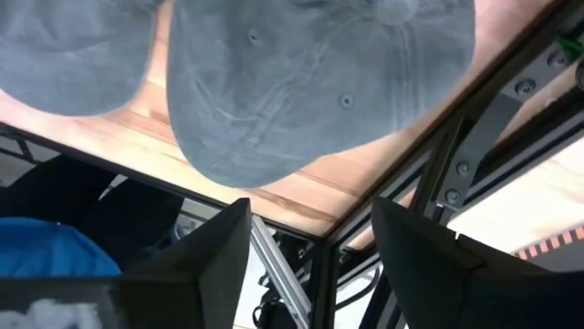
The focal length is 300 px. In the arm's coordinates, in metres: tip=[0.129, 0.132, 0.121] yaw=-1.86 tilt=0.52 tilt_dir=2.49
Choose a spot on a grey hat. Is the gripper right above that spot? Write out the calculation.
Grey hat: pixel (76, 44)
Going straight down, the gripper lands at: (347, 45)
Offset right in the image ≈ -0.184 m
Offset up in the image ≈ -0.003 m
Image right, in the arm's axes = (cos(yaw), sin(yaw)) = (cos(-1.86), sin(-1.86)) = (-0.285, -0.958)
Image up, in the arm's axes = (-sin(yaw), cos(yaw)) = (0.958, -0.285)
Move = offset right * image right + offset up * image up = -0.184 * (-0.285, -0.958) + (-0.003) * (0.958, -0.285) = (0.050, 0.177) m
Goal = tip + move = (0.129, 0.132) + (0.050, 0.177) = (0.179, 0.309) m
Distance to move = sqrt(0.050^2 + 0.177^2) = 0.184 m
Lined up (within 0.02 m)? 0.184 >= 0.02, so no
